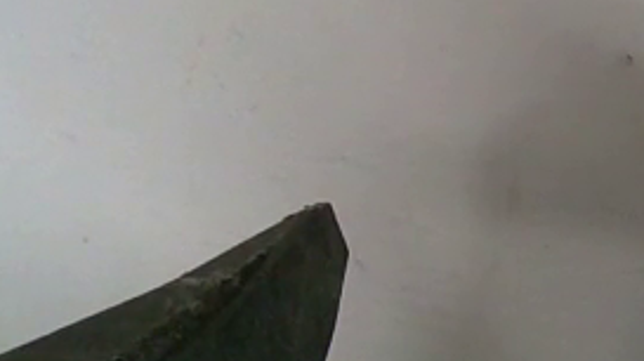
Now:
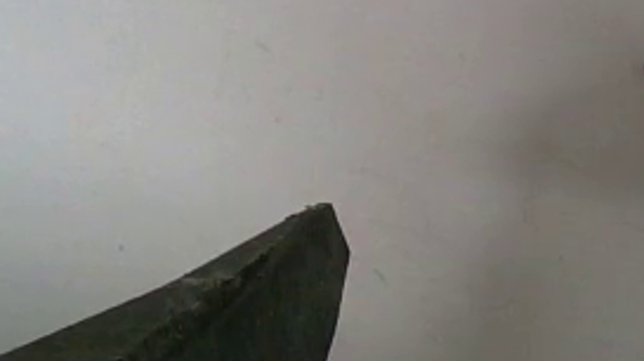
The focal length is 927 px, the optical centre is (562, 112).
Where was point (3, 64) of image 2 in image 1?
out of view
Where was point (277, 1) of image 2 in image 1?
out of view
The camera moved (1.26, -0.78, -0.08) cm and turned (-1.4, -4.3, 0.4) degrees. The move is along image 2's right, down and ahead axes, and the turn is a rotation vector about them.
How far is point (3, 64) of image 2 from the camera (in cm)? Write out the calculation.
Same point in image 1: out of view, so can't triangulate
Depth by eye ≈ 23.7 cm
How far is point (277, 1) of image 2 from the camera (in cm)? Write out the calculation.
Same point in image 1: out of view, so can't triangulate
Depth by eye ≈ 23.2 cm
